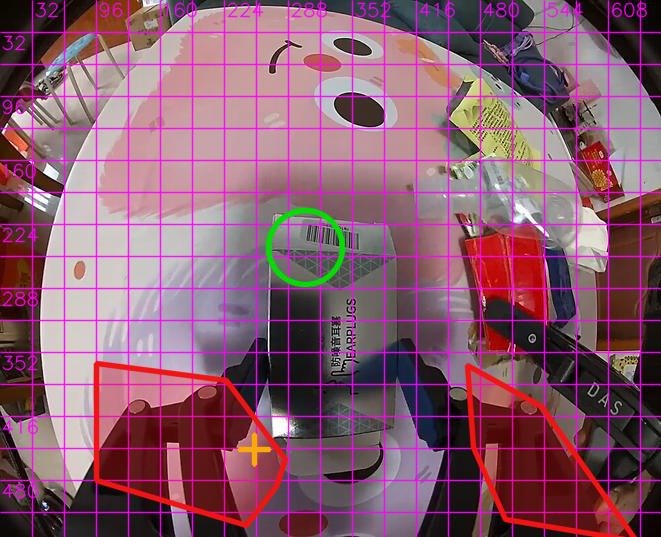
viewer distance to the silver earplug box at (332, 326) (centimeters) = 11
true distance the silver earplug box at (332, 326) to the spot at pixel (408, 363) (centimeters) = 4
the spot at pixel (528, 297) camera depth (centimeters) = 12
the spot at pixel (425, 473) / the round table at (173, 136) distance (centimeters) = 27
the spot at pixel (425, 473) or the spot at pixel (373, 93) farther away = spot at pixel (373, 93)
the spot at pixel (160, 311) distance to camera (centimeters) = 11
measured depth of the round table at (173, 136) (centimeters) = 12
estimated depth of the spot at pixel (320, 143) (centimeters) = 14
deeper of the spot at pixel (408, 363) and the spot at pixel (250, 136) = spot at pixel (250, 136)
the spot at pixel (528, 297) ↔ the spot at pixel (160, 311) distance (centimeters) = 21
